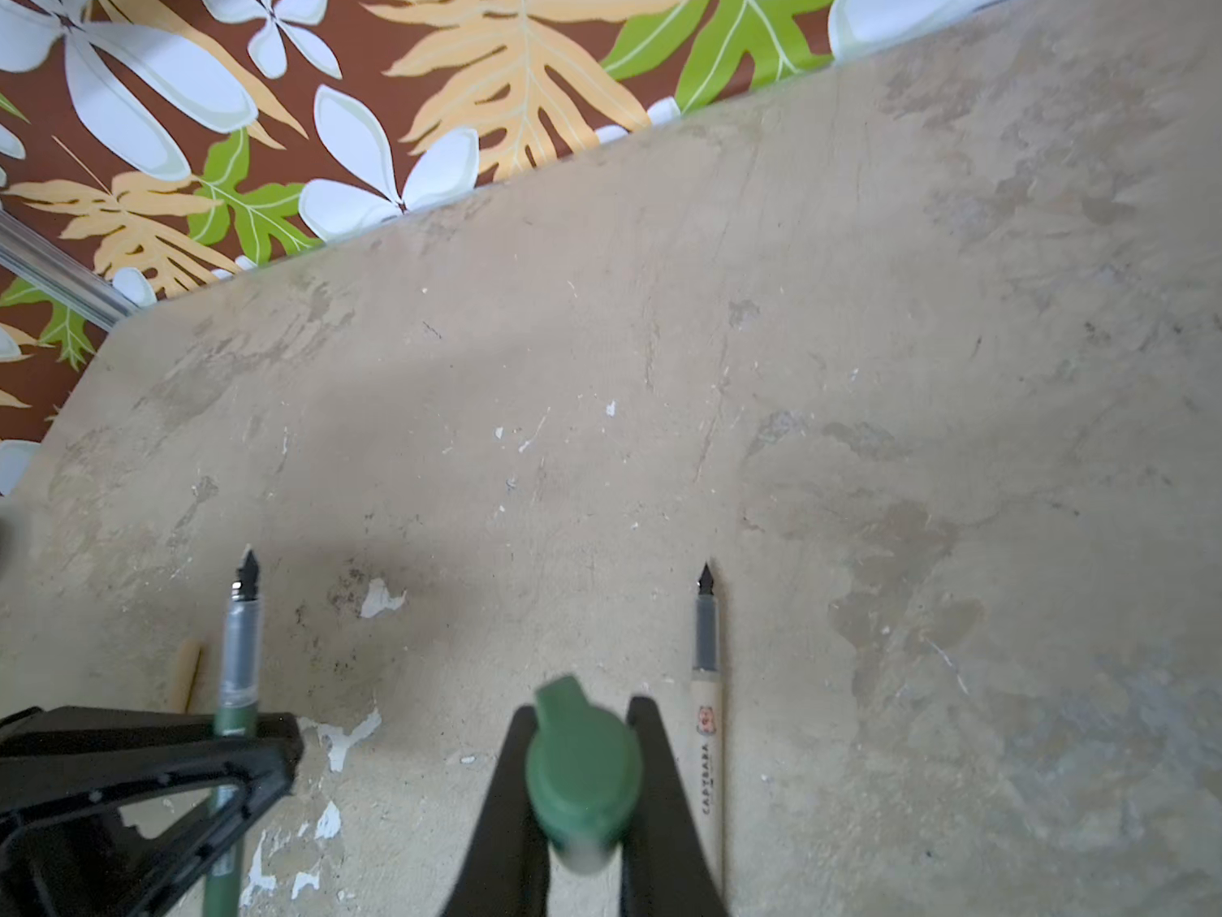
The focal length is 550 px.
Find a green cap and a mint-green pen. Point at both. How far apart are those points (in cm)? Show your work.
Green cap: pixel (583, 756), depth ≈ 6.7 cm
Mint-green pen: pixel (242, 620), depth ≈ 17.2 cm
Difference in the image plane ≈ 10.6 cm
Depth difference = 17.2 - 6.7 = 10.5 cm
Straight-line distance = √(difference in the image plane² + depth difference²) = √(10.6² + 10.5²) = 14.9 cm
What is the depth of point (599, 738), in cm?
6.8
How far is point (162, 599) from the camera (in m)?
0.389
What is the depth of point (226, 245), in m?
0.624
